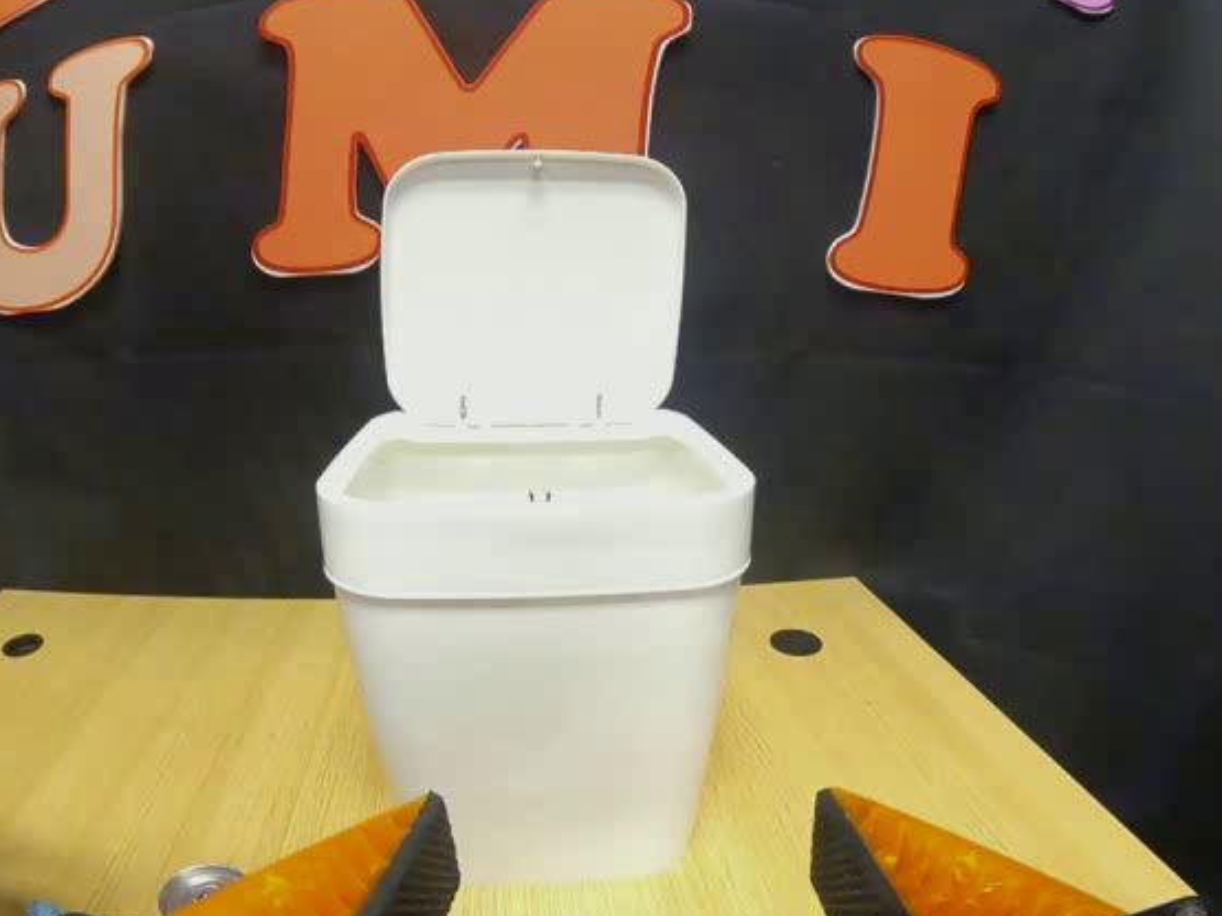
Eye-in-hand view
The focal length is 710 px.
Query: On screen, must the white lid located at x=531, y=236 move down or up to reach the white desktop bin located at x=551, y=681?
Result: down
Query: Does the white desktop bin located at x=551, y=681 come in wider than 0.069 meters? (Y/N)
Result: Y
